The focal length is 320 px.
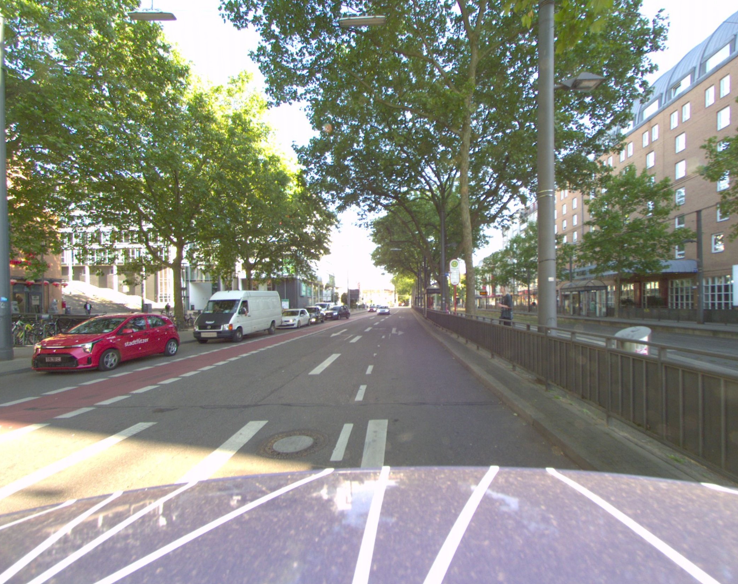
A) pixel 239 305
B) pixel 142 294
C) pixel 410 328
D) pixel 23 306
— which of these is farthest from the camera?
pixel 142 294

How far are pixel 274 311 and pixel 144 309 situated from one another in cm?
4322

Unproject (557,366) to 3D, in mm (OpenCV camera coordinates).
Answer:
(2667, 1060, 4347)

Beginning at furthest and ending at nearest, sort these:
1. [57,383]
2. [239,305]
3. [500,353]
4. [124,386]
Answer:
[239,305] → [57,383] → [124,386] → [500,353]

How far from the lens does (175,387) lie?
7.27 meters

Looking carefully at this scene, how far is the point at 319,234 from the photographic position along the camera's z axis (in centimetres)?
3255

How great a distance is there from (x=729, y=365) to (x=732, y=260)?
97.2ft

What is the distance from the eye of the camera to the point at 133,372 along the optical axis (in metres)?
9.13

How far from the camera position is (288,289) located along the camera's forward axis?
6036cm

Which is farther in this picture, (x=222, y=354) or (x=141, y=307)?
(x=141, y=307)

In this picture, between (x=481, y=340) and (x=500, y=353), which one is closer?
(x=500, y=353)

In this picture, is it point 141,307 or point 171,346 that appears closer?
point 171,346

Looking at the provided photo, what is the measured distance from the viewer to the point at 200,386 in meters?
7.18

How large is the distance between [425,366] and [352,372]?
1.95 m

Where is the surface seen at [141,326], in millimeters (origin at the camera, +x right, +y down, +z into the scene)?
(-6859, 1053, 10048)

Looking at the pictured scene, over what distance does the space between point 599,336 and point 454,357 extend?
35.0 ft

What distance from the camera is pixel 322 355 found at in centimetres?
1078

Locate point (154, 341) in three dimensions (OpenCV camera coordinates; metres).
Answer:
(-6.66, 1.57, 10.32)

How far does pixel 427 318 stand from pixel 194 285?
194ft

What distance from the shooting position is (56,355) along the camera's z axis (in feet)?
26.5

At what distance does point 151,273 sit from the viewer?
1060 inches

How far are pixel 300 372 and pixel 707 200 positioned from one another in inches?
1617

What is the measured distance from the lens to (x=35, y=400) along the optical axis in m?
6.62
